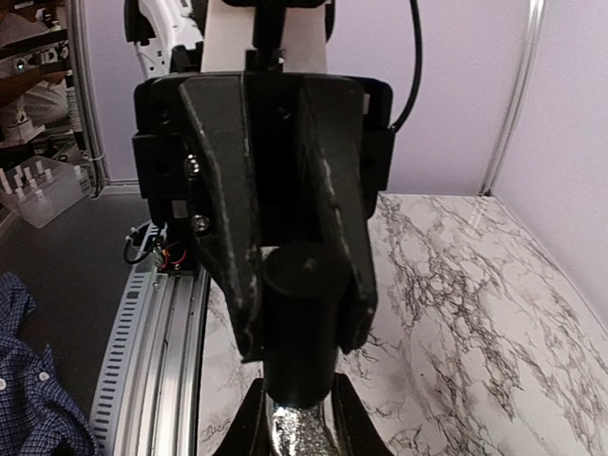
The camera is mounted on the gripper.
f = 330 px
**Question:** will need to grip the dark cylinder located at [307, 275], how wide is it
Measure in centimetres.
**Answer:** That'd be about 1.2 cm.

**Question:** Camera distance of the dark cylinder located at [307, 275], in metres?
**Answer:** Approximately 0.052 m.

